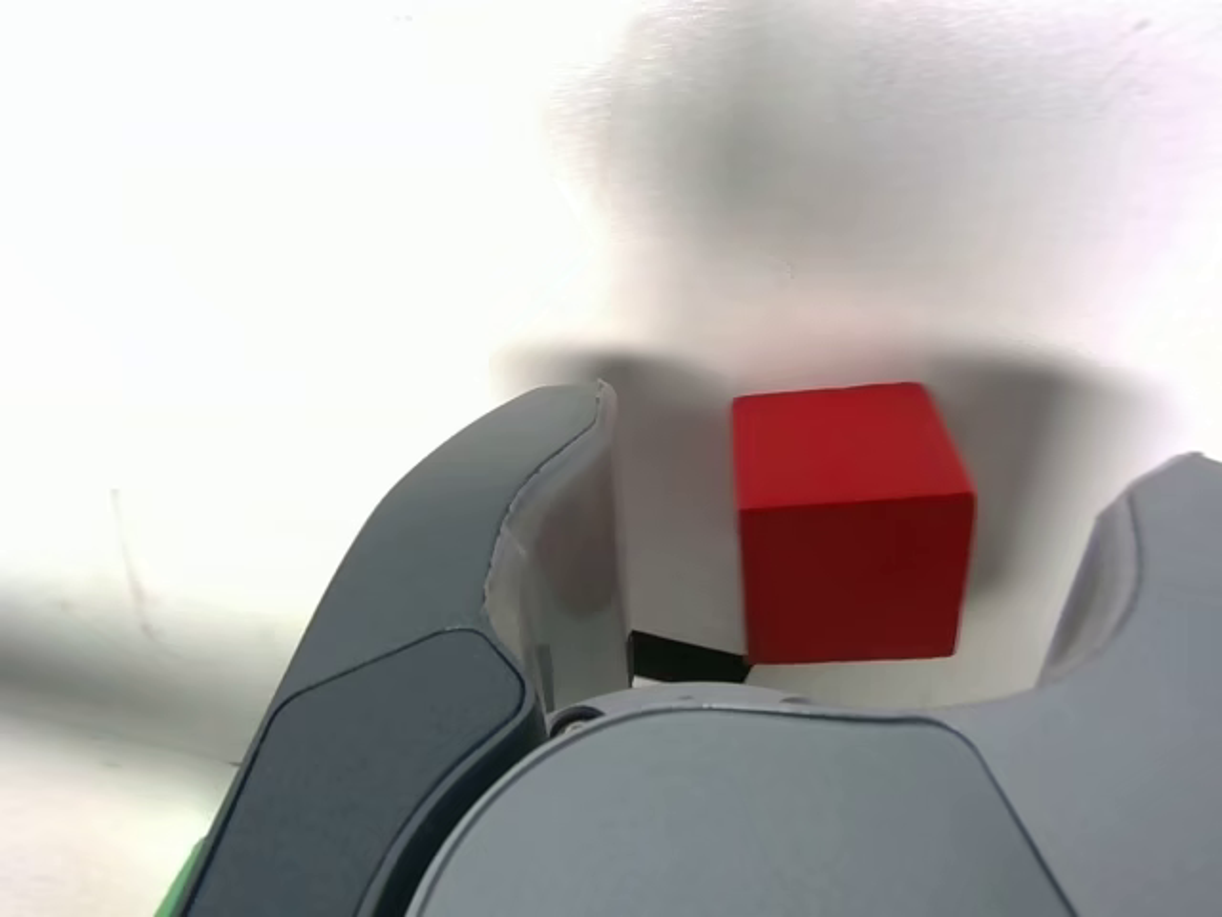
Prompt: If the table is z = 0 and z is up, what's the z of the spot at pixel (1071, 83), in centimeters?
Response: 0.0 cm

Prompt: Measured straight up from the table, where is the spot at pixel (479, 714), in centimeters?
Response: 10.0 cm

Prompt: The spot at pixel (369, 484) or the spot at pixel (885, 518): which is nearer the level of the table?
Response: The spot at pixel (369, 484)

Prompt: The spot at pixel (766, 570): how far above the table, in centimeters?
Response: 4.6 cm

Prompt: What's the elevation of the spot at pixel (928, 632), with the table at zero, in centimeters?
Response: 4.6 cm

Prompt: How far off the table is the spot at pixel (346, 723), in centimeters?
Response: 10.1 cm

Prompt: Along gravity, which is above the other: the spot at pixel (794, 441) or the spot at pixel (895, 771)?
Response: The spot at pixel (895, 771)

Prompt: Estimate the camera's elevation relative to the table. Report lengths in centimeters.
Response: 14.2 cm

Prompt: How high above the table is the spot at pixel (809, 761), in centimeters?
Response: 10.6 cm

